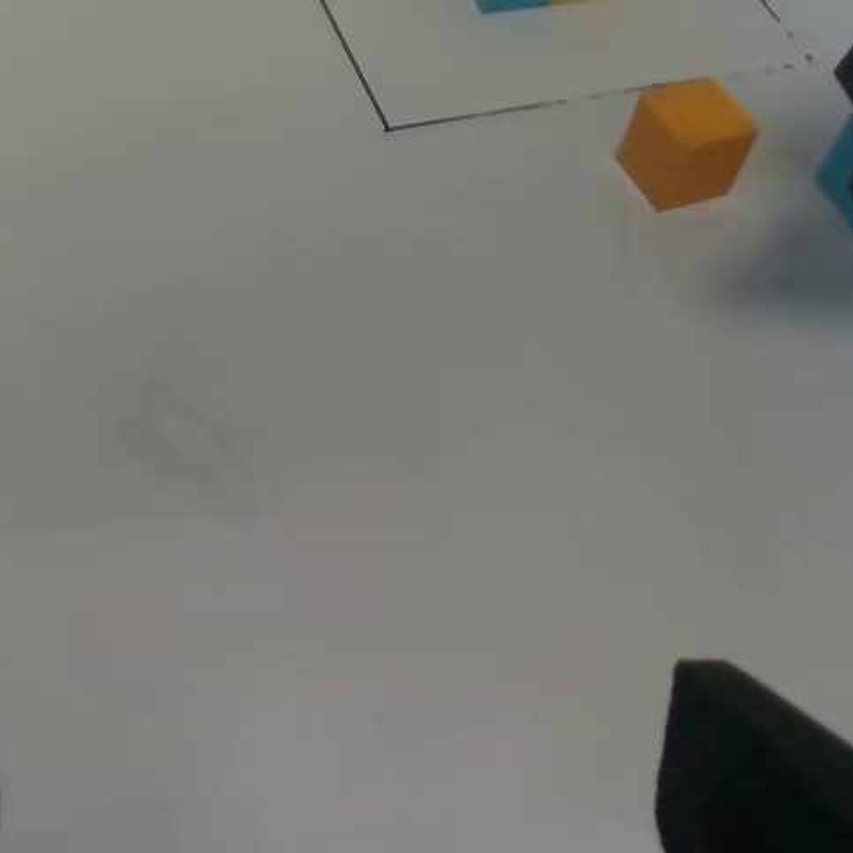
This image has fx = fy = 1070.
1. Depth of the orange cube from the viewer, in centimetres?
47.0 centimetres.
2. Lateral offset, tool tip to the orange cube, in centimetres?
Right by 16.4 centimetres.
